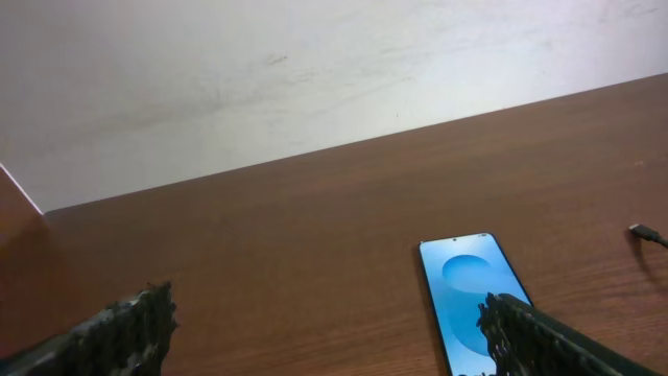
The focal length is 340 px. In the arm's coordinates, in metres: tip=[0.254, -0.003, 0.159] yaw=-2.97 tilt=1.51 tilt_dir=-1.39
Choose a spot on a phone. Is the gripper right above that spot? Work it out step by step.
Phone: at (470, 272)
Where the gripper would land: below the image
Error right in the image ≈ 0.089 m
Error up in the image ≈ 0.162 m
Image right, in the arm's axes = (cos(yaw), sin(yaw)) = (cos(-2.97), sin(-2.97)) = (-0.985, -0.171)
Image up, in the arm's axes = (-sin(yaw), cos(yaw)) = (0.171, -0.985)
Move = error right · image right + error up · image up = 0.089 · (-0.985, -0.171) + 0.162 · (0.171, -0.985) = (-0.060, -0.175) m
Goal = tip + move = (0.254, -0.003) + (-0.060, -0.175) = (0.194, -0.178) m
Distance to move = √((-0.060)² + (-0.175)²) = 0.185 m
Lined up (within 0.02 m)? 0.185 ≥ 0.02, so no
